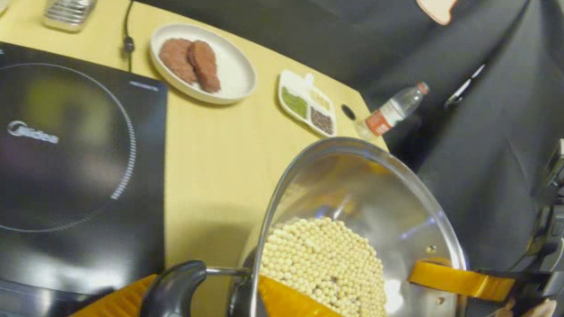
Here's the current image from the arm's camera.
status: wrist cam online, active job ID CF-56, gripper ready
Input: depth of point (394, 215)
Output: Somewhere near 292mm.
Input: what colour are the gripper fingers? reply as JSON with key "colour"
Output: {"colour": "orange"}
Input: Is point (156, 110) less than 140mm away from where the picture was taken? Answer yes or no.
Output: No.
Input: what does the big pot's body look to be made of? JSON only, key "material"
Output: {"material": "metal"}
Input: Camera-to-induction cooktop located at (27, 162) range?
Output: It's 175mm away.
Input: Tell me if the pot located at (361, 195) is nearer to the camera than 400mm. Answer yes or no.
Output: Yes.
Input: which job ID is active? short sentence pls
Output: The active job ID is CF-56.
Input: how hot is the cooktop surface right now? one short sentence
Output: I can't tell the cooktop's temperature from a photo.
